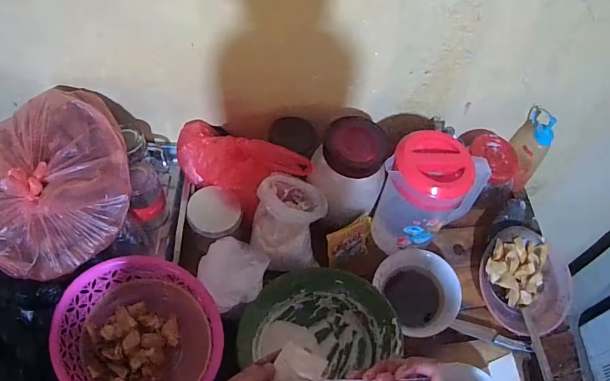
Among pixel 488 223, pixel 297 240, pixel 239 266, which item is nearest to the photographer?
pixel 239 266

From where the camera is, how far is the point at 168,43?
0.63 m

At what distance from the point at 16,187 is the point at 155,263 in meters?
0.25

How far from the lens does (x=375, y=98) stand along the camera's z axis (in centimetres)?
76.4

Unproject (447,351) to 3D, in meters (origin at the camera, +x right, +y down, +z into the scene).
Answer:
(0.250, 0.287, 0.694)

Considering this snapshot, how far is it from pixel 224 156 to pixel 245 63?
0.514 ft

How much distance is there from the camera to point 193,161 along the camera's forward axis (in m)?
0.73

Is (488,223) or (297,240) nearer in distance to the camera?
(297,240)

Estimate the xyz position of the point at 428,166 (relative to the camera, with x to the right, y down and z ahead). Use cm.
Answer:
(18.2, -3.3, 62.1)

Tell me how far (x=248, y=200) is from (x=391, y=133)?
0.32m

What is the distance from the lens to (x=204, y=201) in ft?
2.24

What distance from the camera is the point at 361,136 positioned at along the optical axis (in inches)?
26.84

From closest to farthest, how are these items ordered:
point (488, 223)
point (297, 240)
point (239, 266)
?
point (239, 266), point (297, 240), point (488, 223)

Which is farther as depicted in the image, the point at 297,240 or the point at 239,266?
the point at 297,240

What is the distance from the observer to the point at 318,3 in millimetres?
584

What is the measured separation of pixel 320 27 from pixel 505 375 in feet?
2.21

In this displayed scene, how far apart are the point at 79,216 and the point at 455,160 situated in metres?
0.58

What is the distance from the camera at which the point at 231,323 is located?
60.8cm

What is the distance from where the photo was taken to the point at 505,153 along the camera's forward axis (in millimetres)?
781

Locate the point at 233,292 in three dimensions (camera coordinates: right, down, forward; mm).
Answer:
(-103, 152, 620)

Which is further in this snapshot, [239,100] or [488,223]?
[488,223]

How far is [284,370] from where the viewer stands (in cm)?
45.4

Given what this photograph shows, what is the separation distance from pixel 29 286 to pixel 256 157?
418 millimetres
